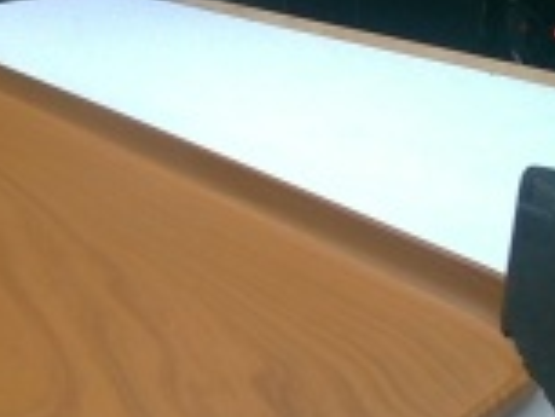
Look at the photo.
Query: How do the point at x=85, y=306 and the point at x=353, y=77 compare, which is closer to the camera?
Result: the point at x=85, y=306
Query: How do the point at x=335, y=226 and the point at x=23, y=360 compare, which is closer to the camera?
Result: the point at x=23, y=360
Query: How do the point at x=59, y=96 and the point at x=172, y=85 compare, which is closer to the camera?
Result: the point at x=59, y=96
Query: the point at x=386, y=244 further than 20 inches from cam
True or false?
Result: false
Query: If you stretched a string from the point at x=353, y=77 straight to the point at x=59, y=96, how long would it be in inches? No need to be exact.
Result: 7 inches
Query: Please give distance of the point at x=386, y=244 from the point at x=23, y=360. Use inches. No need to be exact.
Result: 5 inches
